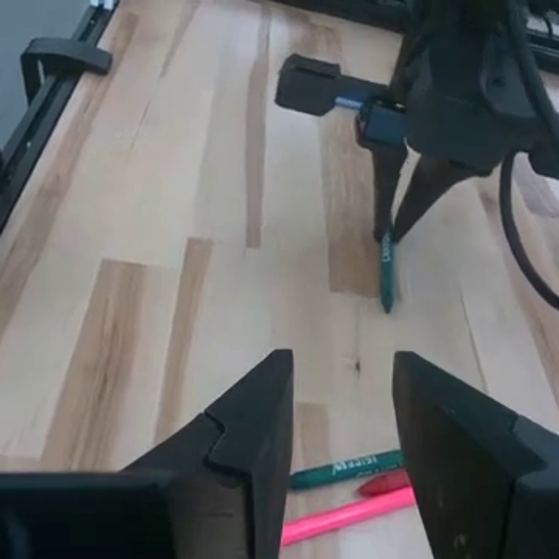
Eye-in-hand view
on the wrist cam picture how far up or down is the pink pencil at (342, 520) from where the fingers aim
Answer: That's 4.6 inches down, gripper frame.
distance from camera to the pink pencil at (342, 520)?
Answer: Estimated at 8.6 inches.
